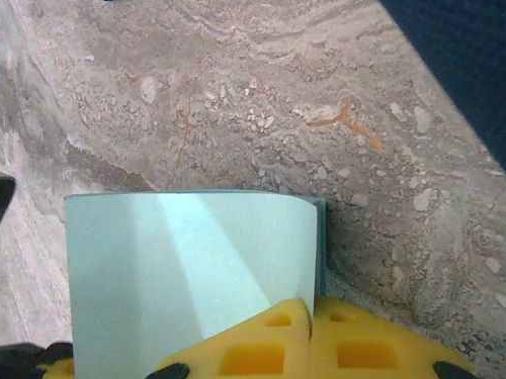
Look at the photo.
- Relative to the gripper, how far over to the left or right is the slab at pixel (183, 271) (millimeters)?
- 38 millimeters left.
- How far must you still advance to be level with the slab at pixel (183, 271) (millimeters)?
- About 25 millimeters, forward only.
